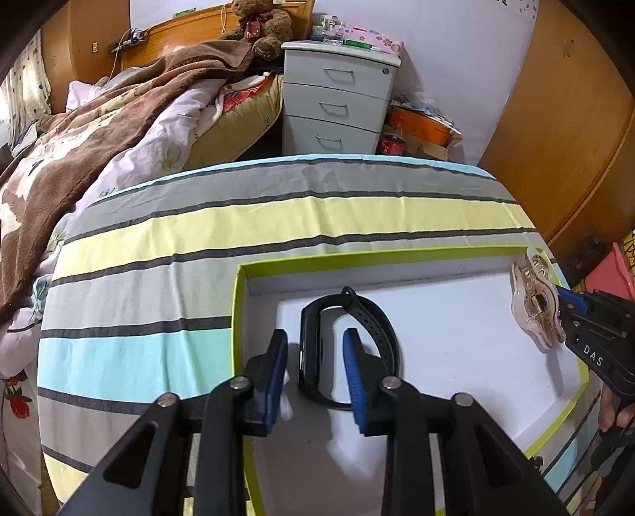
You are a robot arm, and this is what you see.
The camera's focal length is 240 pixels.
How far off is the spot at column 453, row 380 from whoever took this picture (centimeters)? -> around 12.6 cm
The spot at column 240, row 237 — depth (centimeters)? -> around 17.1 cm
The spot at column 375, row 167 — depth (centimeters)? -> around 23.7 cm
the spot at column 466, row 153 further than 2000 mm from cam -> no
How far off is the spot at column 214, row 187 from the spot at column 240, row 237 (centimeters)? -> around 6.9 cm
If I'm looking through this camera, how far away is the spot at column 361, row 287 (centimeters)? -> around 15.4 cm
